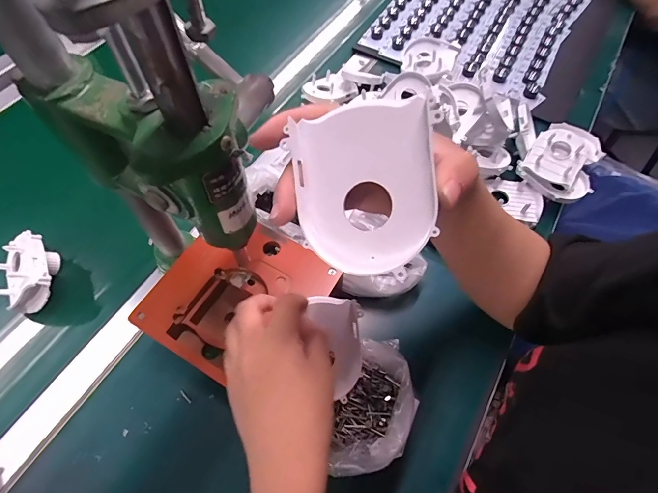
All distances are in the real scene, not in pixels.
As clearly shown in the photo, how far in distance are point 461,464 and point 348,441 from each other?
0.472 ft

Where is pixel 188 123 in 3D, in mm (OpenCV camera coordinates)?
(-72, -63, 189)

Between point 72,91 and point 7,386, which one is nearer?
point 72,91

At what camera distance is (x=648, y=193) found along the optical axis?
672 mm

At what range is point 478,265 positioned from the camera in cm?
31.8

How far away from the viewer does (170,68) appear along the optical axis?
163 mm

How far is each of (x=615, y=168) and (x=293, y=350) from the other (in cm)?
75.4

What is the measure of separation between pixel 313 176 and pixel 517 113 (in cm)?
43.4

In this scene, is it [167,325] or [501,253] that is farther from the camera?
[167,325]

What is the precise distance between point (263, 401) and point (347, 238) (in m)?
0.124

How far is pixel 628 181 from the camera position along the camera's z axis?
27.48 inches

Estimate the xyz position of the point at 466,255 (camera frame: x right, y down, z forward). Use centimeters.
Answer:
(11.4, 0.7, 31.4)

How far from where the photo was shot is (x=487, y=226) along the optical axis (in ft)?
0.990

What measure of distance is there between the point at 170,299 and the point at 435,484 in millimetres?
305

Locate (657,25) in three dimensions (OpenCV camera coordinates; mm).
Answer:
(590, -397, 686)

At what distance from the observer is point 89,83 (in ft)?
0.737

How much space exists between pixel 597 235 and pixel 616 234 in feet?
0.107

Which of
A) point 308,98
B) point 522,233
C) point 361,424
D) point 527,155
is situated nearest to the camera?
point 361,424

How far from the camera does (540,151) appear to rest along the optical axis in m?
0.490

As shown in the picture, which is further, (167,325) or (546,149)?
(546,149)

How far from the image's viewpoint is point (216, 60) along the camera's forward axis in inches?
10.45

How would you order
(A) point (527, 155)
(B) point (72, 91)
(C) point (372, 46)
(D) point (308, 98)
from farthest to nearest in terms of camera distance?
1. (C) point (372, 46)
2. (D) point (308, 98)
3. (A) point (527, 155)
4. (B) point (72, 91)

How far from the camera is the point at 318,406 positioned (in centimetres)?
24.0
